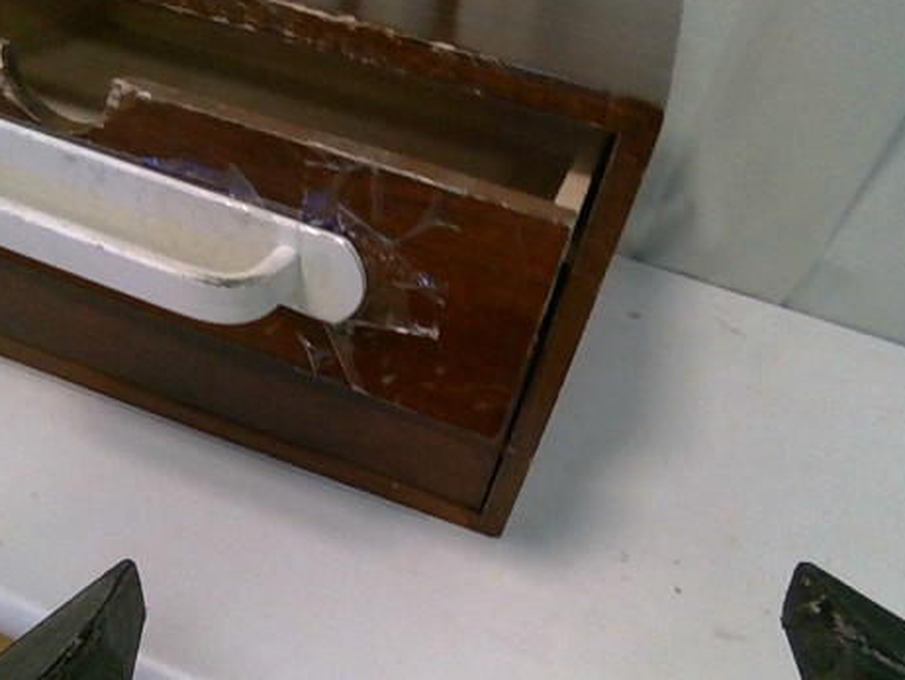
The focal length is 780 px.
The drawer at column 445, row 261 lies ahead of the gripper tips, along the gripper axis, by 136 millimeters.
